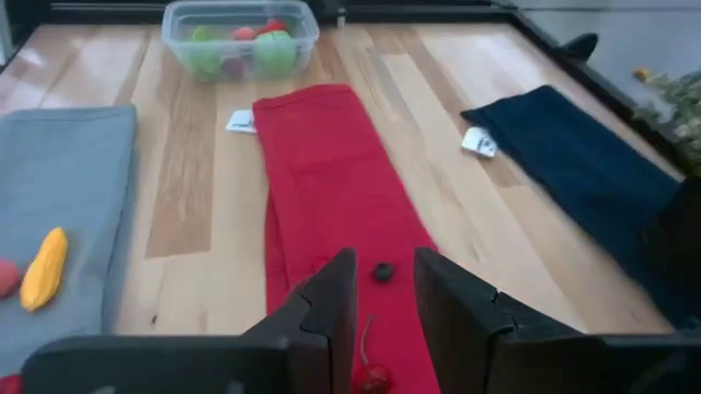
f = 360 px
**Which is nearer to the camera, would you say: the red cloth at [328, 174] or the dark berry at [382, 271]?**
The dark berry, by the look of it.

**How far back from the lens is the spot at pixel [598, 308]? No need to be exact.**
11 in.

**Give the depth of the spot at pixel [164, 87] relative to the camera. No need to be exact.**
16 in from the camera.

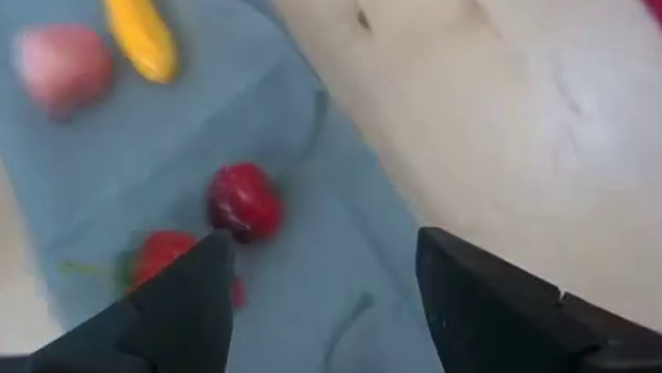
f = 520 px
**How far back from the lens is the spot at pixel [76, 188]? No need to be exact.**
7 in.

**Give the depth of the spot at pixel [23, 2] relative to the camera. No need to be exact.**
8 in from the camera.

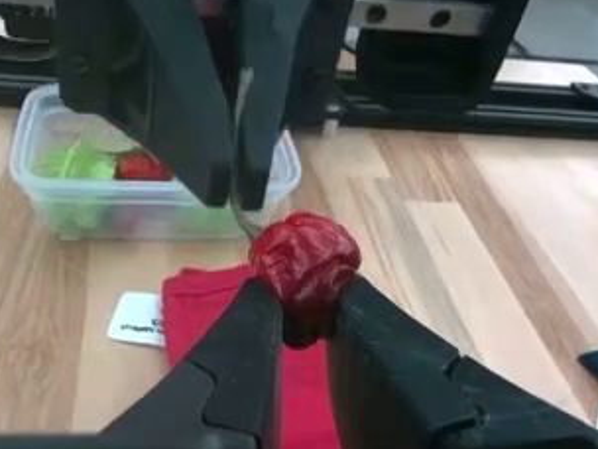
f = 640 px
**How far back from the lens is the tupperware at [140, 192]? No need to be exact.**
14 in.

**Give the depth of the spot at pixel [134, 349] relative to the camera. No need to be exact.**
13 in from the camera.

